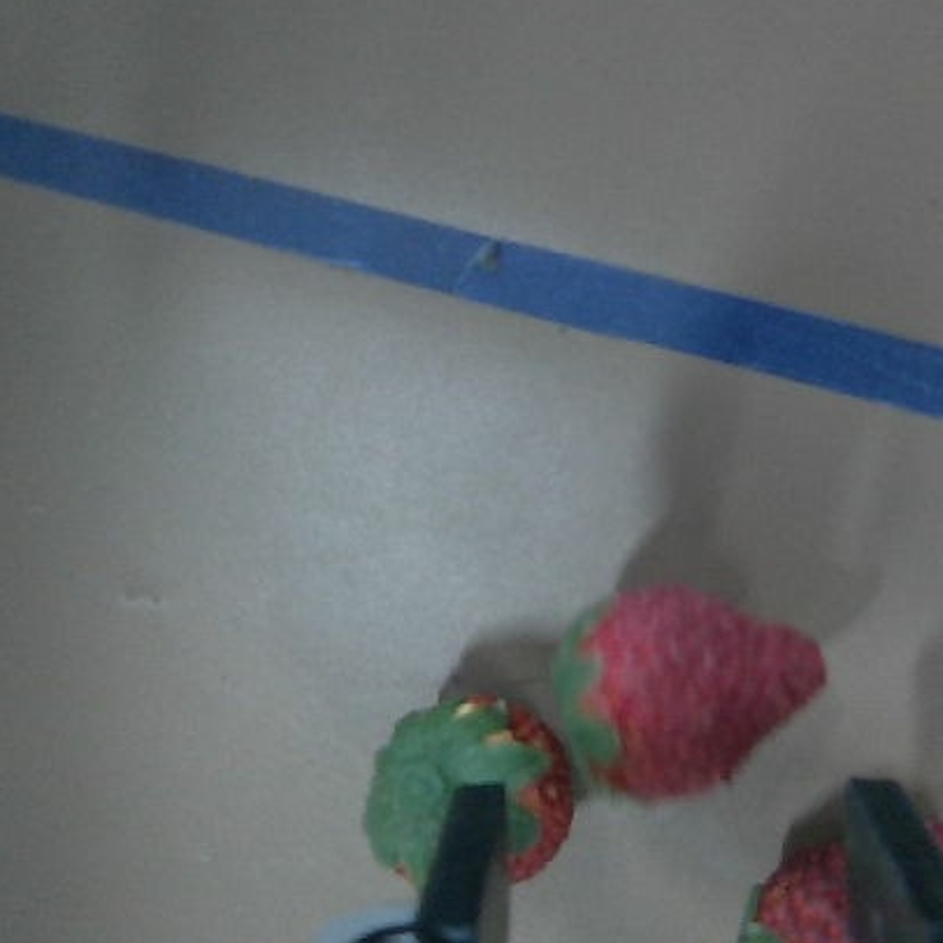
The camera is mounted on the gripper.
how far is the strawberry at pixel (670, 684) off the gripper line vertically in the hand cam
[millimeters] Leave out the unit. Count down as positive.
-25
